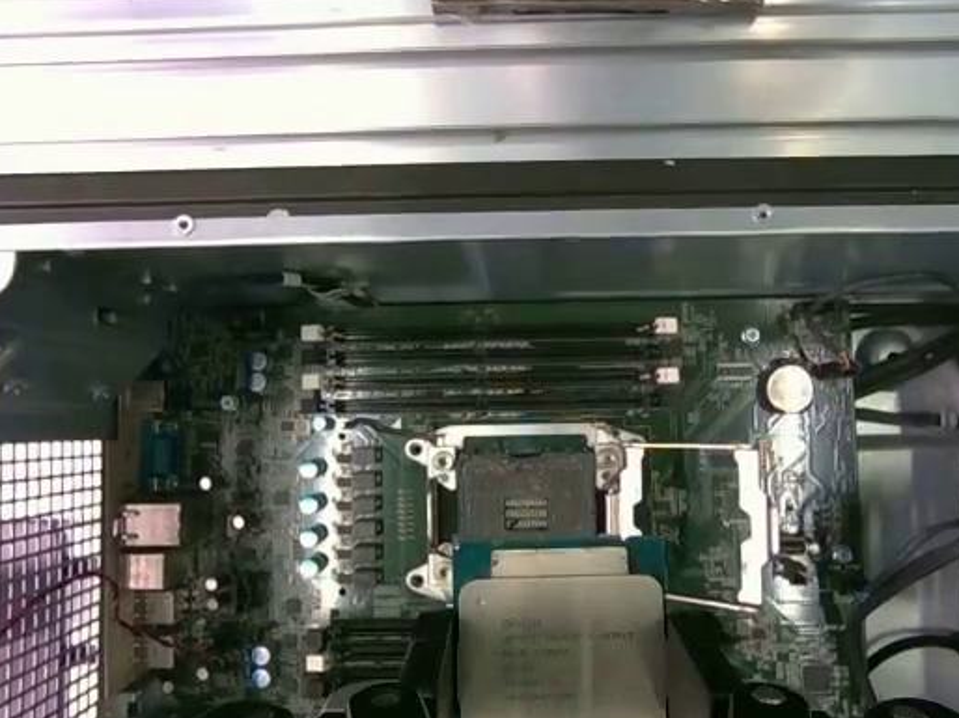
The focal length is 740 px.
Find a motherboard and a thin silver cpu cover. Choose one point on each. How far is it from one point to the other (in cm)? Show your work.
Motherboard: pixel (327, 444), depth ≈ 32.1 cm
Thin silver cpu cover: pixel (560, 653), depth ≈ 15.2 cm
Offset in the image plane ≈ 9.4 cm
Depth offset = 32.1 − 15.2 = 16.9 cm
Total distance = √(offset in the image plane² + depth offset²) = √(9.4² + 16.9²) = 19.3 cm
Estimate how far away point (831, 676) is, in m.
0.31
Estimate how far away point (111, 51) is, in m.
0.35
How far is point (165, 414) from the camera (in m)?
0.32
